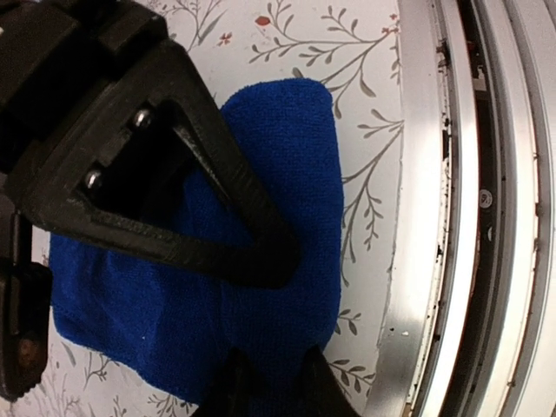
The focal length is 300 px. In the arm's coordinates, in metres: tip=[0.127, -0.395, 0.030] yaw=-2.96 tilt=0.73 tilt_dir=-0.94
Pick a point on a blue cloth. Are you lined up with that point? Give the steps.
Blue cloth: at (168, 321)
Going straight down, the gripper lands at: (276, 353)
Gap right in the image ≈ -0.054 m
Gap up in the image ≈ 0.005 m
Image right, in the arm's axes = (cos(yaw), sin(yaw)) = (cos(-2.96), sin(-2.96)) = (-0.984, -0.181)
Image up, in the arm's axes = (-sin(yaw), cos(yaw)) = (0.181, -0.984)
Move = gap right * image right + gap up * image up = -0.054 * (-0.984, -0.181) + 0.005 * (0.181, -0.984) = (0.054, 0.005) m
New position = tip + move = (0.127, -0.395) + (0.054, 0.005) = (0.181, -0.390) m
Length of the move = sqrt(0.054^2 + 0.005^2) = 0.054 m
Lined up (within 0.02 m)? 0.054 >= 0.02, so no
